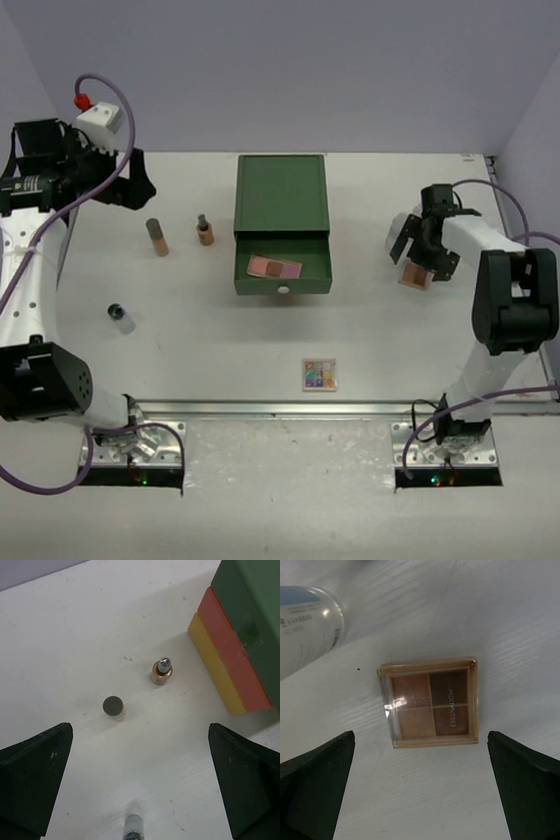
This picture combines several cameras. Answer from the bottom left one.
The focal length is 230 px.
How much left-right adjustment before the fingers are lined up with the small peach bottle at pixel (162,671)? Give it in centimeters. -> 2.8 right
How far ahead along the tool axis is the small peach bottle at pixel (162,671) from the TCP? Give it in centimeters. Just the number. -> 20.4
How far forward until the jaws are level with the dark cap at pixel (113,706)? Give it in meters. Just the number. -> 0.125
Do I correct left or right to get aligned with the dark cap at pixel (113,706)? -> left
